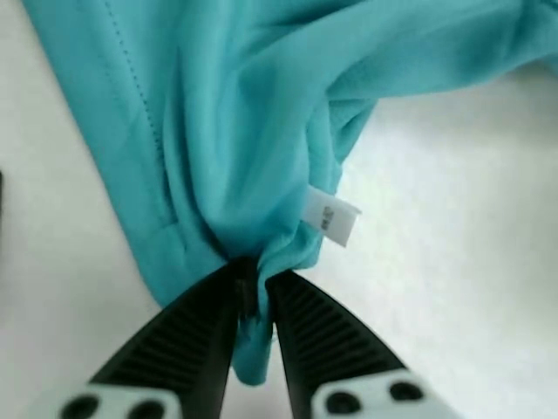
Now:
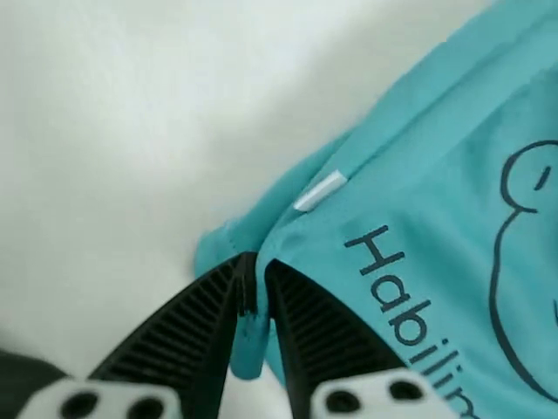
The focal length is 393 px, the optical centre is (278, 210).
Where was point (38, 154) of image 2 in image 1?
out of view
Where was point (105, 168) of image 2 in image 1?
out of view
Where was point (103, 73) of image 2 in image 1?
out of view
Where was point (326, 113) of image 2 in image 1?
out of view
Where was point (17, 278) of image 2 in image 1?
out of view
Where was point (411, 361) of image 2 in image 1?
out of view
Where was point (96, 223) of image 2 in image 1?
out of view
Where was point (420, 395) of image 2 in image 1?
on the gripper
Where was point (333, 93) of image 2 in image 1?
out of view
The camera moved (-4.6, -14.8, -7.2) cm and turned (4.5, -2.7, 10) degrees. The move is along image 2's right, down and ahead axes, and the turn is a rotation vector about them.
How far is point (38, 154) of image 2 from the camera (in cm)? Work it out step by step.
Same point in image 1: out of view, so can't triangulate
Estimated depth ≈ 17.8 cm
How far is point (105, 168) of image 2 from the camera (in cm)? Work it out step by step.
Same point in image 1: out of view, so can't triangulate
Estimated depth ≈ 17.4 cm
